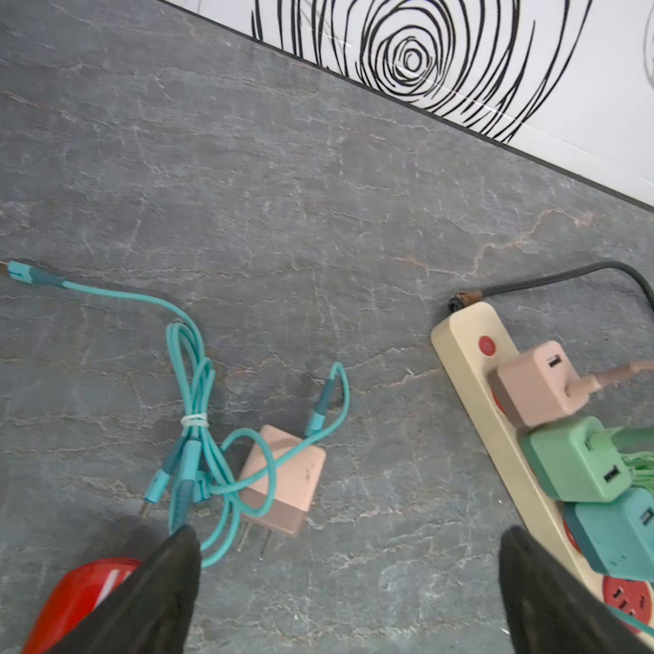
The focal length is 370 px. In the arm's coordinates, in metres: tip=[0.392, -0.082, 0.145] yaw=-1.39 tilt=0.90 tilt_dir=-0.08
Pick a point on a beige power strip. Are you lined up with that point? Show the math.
Beige power strip: at (472, 341)
Spot straight below the gripper: (285, 515)
Error right in the picture: about 0.130 m
Error up in the picture: about 0.104 m
Picture right, in the arm's axes = (cos(yaw), sin(yaw)) = (cos(-1.39), sin(-1.39)) = (0.180, -0.984)
Picture up, in the arm's axes = (-sin(yaw), cos(yaw)) = (0.984, 0.180)
Move = error right * picture right + error up * picture up = 0.130 * (0.180, -0.984) + 0.104 * (0.984, 0.180) = (0.126, -0.109) m
New position = tip + move = (0.392, -0.082) + (0.126, -0.109) = (0.518, -0.191) m
Distance to move = sqrt(0.126^2 + (-0.109)^2) = 0.167 m
Lined up (within 0.02 m)? 0.167 >= 0.02, so no
